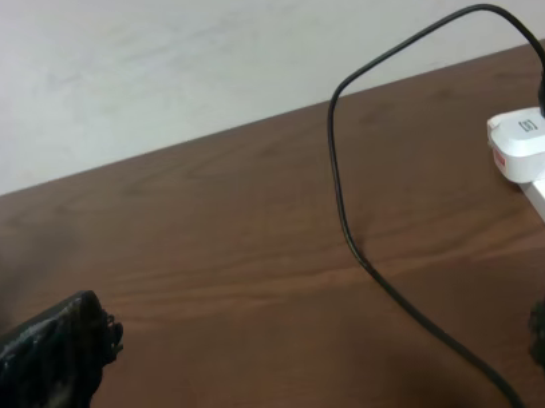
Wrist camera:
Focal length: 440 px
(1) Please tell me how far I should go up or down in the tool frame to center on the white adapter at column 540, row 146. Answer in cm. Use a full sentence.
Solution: The gripper's vertical error to the white adapter at column 540, row 146, expressed in its own frame, is 4 centimeters down.
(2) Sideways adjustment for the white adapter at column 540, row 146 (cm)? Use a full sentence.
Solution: With respect to the gripper tips, the lateral displacement of the white adapter at column 540, row 146 is 16 centimeters to the right.
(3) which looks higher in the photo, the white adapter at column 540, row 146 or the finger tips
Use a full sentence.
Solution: In the photo, the white adapter at column 540, row 146 appears higher than the finger tips.
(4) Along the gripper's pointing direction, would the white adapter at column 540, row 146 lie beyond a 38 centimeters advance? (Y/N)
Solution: N
